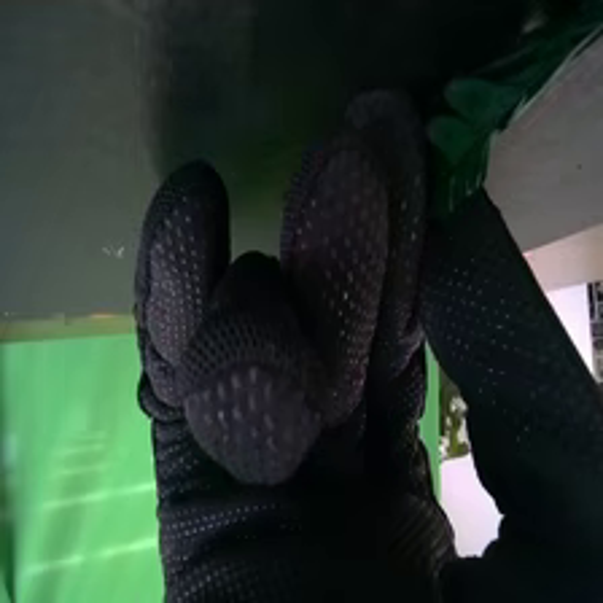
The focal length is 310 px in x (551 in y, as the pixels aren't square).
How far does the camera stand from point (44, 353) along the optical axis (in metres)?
1.070

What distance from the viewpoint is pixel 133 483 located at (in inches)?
42.17

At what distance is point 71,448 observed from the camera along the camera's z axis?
1.053m

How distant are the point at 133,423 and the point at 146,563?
0.916 ft

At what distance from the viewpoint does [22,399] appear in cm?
105.5

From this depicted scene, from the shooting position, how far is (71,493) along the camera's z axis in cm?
104.1

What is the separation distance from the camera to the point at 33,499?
102.9 cm

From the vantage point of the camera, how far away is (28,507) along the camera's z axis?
1.025 metres

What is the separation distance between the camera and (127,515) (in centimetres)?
106.0

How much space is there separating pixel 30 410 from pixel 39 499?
0.175 meters

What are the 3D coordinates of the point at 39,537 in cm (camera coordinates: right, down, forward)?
(-89.7, 45.1, 102.0)

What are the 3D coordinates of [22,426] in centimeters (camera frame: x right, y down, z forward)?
(-97.7, 24.8, 104.7)

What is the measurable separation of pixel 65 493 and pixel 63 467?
0.053 metres

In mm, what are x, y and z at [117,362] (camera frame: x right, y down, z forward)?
(-677, 127, 1091)

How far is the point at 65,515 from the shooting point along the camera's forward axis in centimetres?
103.4
